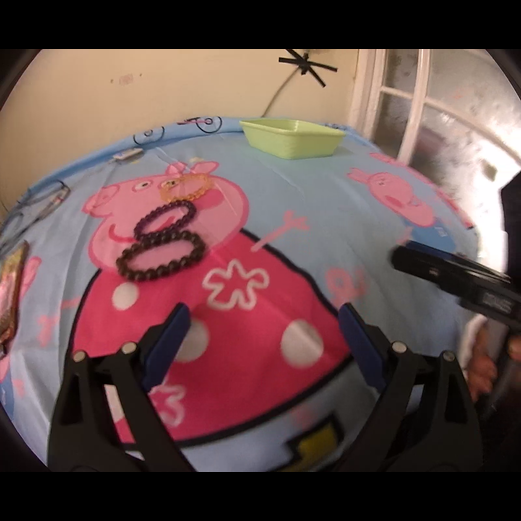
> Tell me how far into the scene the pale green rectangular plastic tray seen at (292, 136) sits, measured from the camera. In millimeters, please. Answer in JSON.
{"result_mm": 268}
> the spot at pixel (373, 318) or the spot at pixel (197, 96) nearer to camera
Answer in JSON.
{"result": "spot at pixel (373, 318)"}
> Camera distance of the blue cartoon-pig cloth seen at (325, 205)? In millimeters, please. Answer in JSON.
{"result_mm": 211}
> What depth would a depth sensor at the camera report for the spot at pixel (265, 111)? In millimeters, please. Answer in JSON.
{"result_mm": 482}
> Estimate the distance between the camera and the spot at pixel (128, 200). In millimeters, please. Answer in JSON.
{"result_mm": 203}
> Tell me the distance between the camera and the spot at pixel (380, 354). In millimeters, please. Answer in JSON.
{"result_mm": 66}
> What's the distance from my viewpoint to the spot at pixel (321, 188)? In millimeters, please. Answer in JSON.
{"result_mm": 240}
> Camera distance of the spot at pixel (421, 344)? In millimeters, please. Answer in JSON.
{"result_mm": 107}
